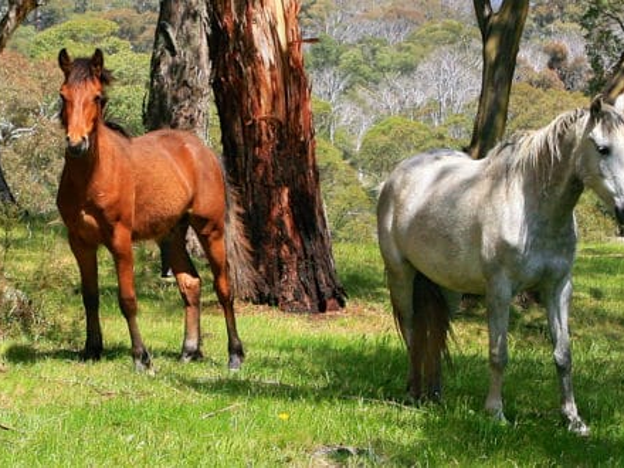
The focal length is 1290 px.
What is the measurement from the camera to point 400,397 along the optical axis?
8739mm

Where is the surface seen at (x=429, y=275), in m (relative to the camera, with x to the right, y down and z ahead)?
(0.73, 0.26, 8.27)

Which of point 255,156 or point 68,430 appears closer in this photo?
point 68,430

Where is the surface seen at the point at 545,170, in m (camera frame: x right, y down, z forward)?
(1.31, -0.36, 7.53)

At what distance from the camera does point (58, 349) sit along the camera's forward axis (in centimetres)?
1007

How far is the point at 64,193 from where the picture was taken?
29.7ft

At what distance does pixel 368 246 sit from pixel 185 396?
13808 millimetres

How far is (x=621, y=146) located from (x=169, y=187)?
3.73 meters

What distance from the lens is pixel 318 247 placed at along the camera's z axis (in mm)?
13704

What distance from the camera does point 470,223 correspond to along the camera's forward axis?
7861 millimetres

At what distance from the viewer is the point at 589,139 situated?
7.28m

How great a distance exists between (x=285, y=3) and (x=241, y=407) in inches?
269

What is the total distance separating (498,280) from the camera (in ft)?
25.0

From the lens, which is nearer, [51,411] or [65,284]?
[51,411]

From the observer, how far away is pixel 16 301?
10606 millimetres

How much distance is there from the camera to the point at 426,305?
8.60 metres

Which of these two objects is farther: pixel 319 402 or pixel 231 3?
pixel 231 3

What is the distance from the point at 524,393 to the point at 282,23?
5674 millimetres

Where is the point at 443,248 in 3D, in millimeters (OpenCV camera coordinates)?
(792, 91, 8036)

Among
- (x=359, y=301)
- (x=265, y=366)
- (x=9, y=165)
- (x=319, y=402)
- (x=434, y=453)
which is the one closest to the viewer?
(x=434, y=453)

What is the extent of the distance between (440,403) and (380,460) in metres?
2.02

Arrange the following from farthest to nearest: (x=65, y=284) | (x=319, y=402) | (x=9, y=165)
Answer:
1. (x=9, y=165)
2. (x=65, y=284)
3. (x=319, y=402)

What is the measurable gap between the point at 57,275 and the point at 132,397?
3.43 metres
